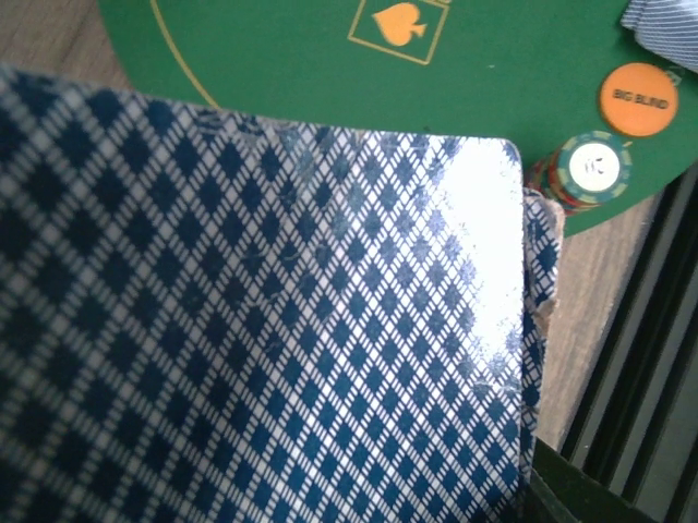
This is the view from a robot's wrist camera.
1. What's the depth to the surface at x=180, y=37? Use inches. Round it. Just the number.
11
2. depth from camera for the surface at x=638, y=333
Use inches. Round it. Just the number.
11
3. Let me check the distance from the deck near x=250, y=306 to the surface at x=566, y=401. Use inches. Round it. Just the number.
11
